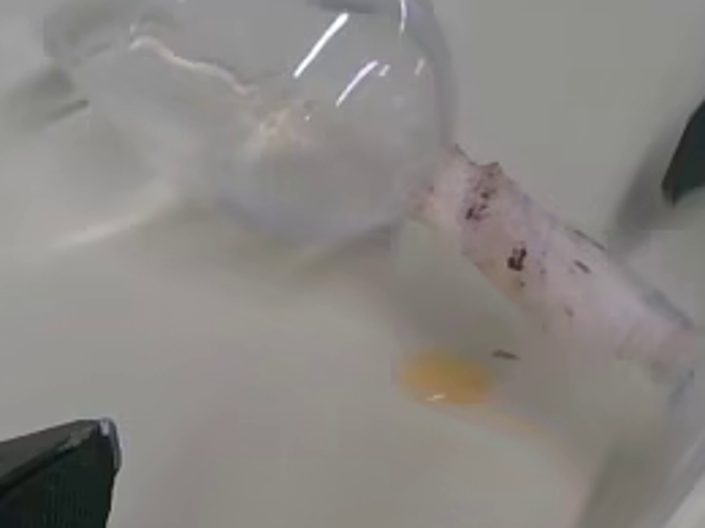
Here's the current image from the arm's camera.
the stem seen at (546,261) depth ... 22.2 cm.
distance from camera to the small orange drop seen at (448,377) ... 22.2 cm.
depth at point (451,507) ... 20.2 cm.
point (82,472) range from camera ... 9.2 cm.
